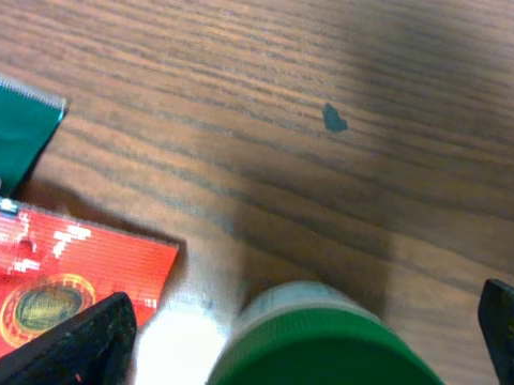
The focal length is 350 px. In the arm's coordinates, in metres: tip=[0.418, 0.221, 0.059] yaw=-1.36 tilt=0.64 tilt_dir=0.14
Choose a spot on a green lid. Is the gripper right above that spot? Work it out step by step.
Green lid: at (319, 345)
Where the gripper would land: (298, 318)
Error right in the image: about 0.004 m
Error up in the image: about -0.003 m
Image right, in the arm's axes = (cos(yaw), sin(yaw)) = (cos(-1.36), sin(-1.36)) = (0.209, -0.978)
Image up, in the arm's axes = (-sin(yaw), cos(yaw)) = (0.978, 0.209)
Move = error right * image right + error up * image up = 0.004 * (0.209, -0.978) + (-0.003) * (0.978, 0.209) = (-0.002, -0.005) m
New position = tip + move = (0.418, 0.221) + (-0.002, -0.005) = (0.416, 0.216) m
Length of the move = sqrt((-0.002)^2 + (-0.005)^2) = 0.005 m
Lined up (within 0.02 m)? 0.005 < 0.02, so yes
